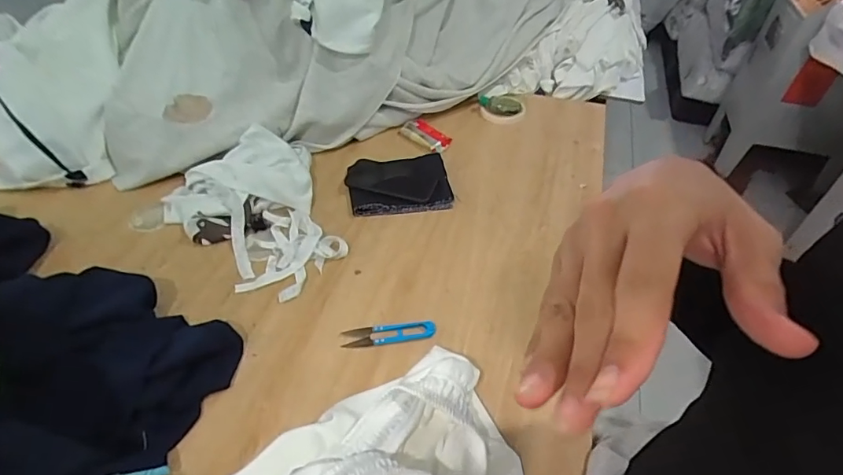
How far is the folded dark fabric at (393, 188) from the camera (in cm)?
81.9
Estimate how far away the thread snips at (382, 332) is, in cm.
61.2
